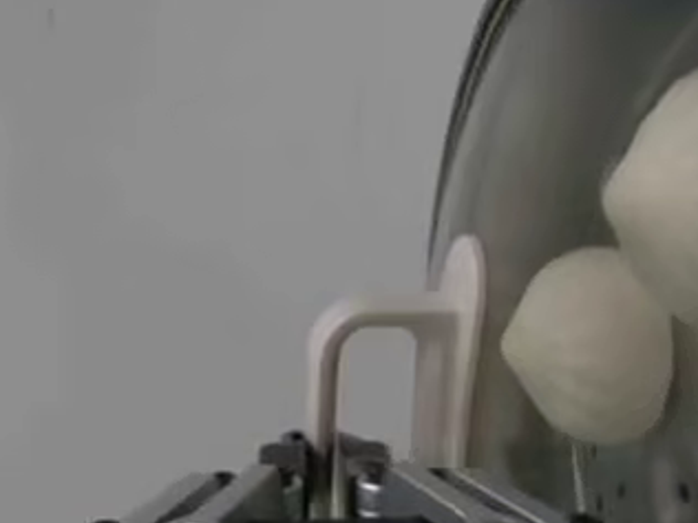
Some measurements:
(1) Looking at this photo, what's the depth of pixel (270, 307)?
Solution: Approx. 552 mm.
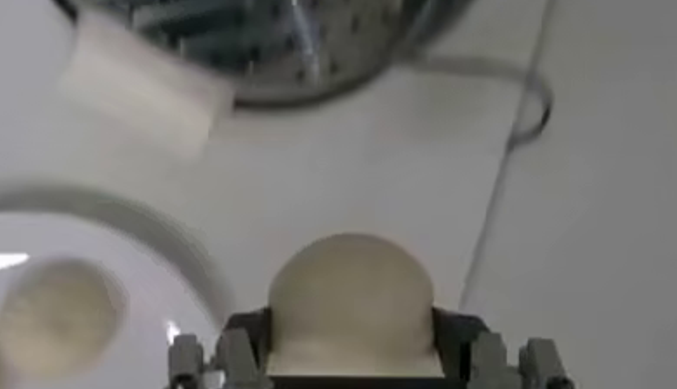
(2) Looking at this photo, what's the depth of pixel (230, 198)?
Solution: Approx. 513 mm.
